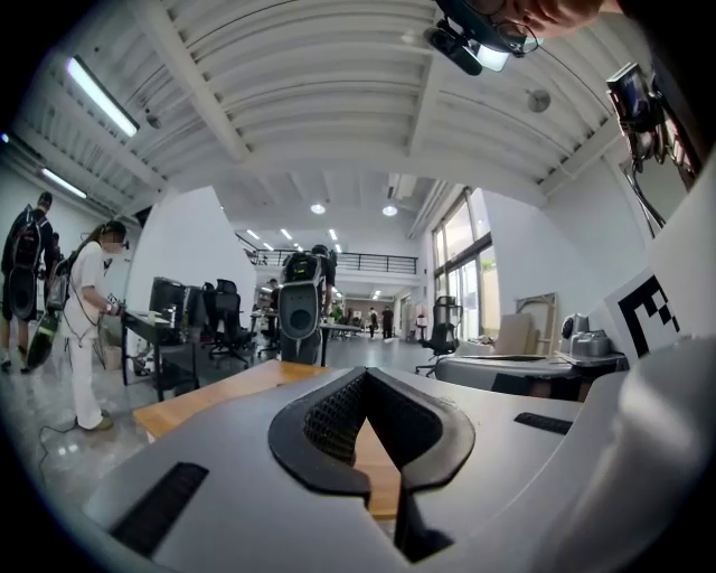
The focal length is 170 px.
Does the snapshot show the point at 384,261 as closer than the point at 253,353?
No

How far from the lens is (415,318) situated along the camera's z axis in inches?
220.92

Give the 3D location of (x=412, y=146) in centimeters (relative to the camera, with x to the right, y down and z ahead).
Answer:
(47.9, -130.8, 128.8)

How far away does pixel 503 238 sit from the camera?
2.342m

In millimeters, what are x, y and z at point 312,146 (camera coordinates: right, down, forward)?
(-501, -1440, 1422)

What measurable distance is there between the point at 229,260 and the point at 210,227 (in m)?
1.084

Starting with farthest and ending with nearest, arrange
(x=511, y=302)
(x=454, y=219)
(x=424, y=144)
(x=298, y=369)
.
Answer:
(x=454, y=219), (x=511, y=302), (x=424, y=144), (x=298, y=369)

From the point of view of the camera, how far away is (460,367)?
115 millimetres

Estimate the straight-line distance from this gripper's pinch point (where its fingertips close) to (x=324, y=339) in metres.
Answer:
1.963

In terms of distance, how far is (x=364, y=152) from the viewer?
1.417 meters

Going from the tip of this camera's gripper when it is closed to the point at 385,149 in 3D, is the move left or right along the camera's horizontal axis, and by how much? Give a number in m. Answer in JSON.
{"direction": "right", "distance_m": 0.234}

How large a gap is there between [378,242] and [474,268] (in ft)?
12.798

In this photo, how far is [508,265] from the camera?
7.437ft

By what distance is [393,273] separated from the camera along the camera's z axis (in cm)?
633.8

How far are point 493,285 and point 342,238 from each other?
227.37 inches

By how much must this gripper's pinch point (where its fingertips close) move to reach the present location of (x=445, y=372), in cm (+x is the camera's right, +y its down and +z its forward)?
(6.3, 2.0, 1.4)

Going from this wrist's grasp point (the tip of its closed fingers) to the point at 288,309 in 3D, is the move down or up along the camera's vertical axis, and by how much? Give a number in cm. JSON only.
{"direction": "down", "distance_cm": 14.7}

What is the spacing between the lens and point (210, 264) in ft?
9.927

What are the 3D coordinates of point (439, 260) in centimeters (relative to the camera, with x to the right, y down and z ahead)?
(277.4, -88.9, 567.6)

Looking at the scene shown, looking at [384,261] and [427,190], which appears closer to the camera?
[427,190]

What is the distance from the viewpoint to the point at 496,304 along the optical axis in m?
2.915

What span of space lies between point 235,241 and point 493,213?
19.869ft

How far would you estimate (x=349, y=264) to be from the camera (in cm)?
674.9

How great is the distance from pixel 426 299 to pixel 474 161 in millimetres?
4732

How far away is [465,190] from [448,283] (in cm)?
276.4

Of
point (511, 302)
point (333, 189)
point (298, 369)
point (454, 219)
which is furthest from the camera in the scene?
point (333, 189)

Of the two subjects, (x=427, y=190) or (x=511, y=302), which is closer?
(x=511, y=302)
